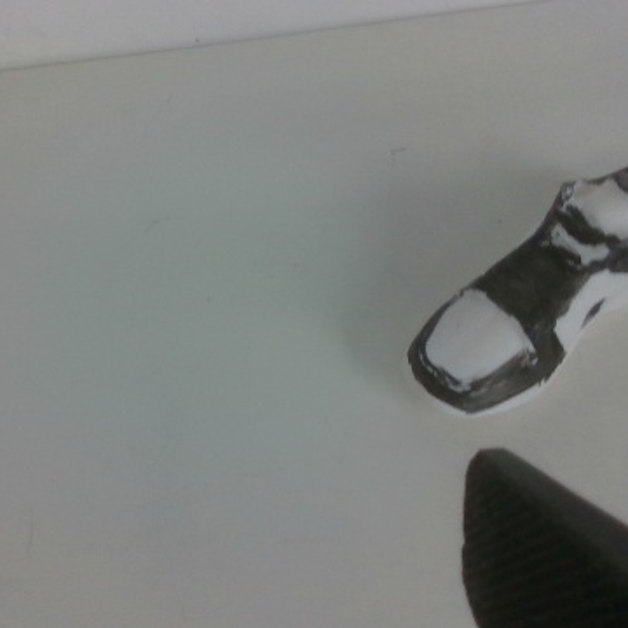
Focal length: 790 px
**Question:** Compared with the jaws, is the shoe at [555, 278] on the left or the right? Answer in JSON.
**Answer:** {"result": "right"}

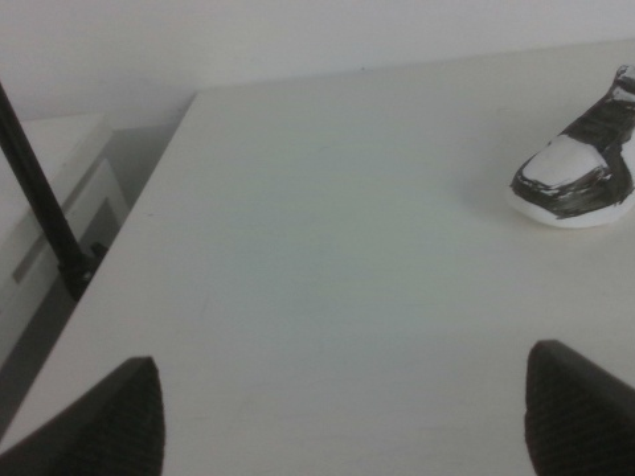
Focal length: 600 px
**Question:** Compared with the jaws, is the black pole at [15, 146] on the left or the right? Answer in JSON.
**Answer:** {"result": "left"}

